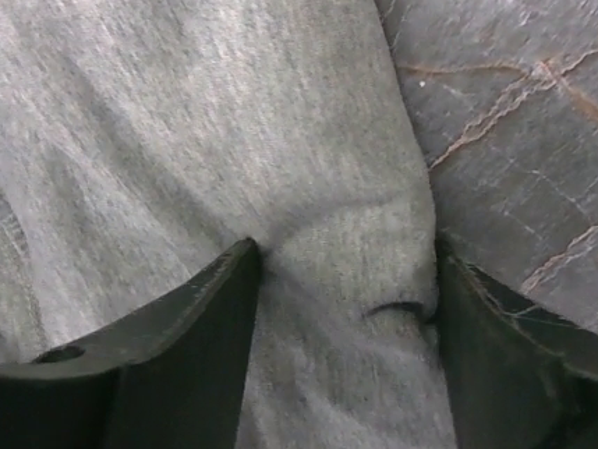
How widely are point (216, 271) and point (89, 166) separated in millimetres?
45

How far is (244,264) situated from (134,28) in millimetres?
57

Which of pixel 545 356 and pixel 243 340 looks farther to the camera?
pixel 243 340

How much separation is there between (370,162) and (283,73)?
26 millimetres

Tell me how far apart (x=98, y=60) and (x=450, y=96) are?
8.2 cm

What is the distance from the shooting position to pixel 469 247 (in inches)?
5.71

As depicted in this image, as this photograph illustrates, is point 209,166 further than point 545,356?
Yes

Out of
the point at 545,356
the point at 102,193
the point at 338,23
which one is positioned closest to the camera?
the point at 545,356

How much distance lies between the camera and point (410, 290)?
0.407ft

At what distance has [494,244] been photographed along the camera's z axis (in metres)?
0.141

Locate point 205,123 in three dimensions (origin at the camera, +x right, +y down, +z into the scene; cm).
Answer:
(-2.1, -2.3, 12.3)

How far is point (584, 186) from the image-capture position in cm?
12.3

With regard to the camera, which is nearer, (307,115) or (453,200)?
(307,115)

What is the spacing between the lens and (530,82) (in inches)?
4.58

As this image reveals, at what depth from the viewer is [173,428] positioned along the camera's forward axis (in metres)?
0.081

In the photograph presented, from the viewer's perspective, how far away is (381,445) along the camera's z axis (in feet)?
0.460

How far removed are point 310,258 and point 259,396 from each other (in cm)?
4.4

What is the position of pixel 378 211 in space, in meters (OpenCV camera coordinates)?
(0.018, -0.003, 0.121)

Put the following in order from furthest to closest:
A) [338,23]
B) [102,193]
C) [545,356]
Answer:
1. [102,193]
2. [338,23]
3. [545,356]

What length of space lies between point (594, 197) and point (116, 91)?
115 millimetres

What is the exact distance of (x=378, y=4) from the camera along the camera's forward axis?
122 mm

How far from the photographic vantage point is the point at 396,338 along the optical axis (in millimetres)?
128

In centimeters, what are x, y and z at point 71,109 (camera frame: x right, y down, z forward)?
(-5.4, -2.7, 13.2)
